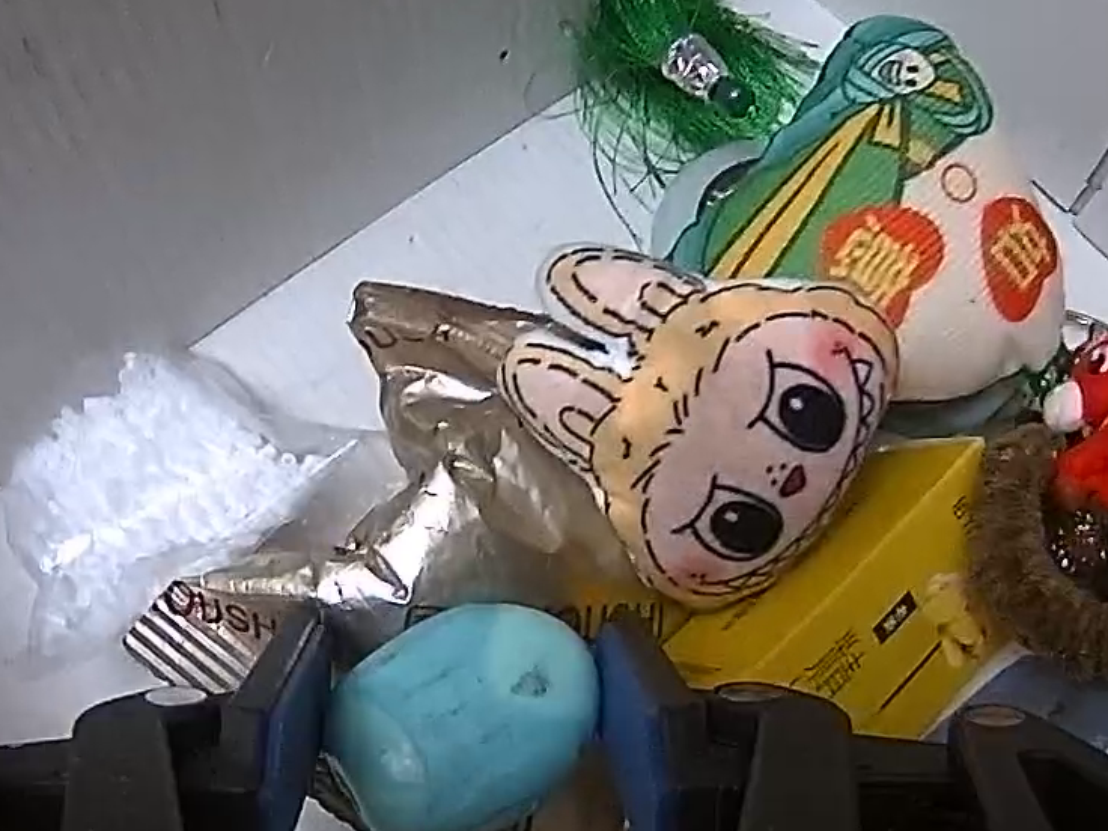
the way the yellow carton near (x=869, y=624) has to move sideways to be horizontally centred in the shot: left.
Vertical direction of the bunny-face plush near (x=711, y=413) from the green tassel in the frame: down
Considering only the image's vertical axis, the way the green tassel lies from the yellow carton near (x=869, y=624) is up.
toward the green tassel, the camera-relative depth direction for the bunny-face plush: farther
